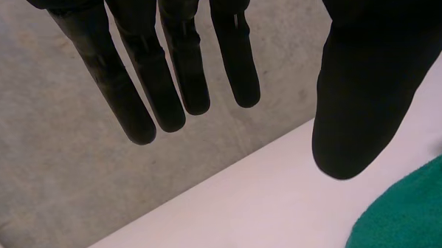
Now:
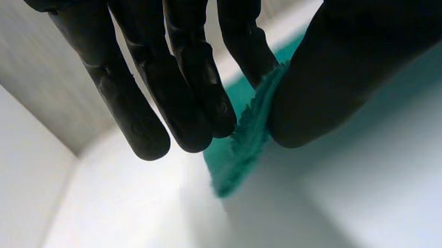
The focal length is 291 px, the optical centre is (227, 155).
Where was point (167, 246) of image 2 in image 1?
out of view
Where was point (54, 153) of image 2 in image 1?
out of view
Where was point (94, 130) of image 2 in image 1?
out of view
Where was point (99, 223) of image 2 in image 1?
out of view
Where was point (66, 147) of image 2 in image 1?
out of view
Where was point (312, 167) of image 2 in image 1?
out of view
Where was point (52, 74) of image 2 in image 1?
[25, 198]
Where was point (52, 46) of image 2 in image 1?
[30, 172]
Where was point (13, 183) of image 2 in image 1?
out of view
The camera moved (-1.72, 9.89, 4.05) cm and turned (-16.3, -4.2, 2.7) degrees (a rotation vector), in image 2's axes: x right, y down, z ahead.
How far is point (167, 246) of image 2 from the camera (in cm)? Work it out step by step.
In image 1: out of view, so can't triangulate
Depth ~ 27.5 cm
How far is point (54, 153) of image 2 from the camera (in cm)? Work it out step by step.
In image 1: out of view, so can't triangulate
Depth ~ 59.6 cm
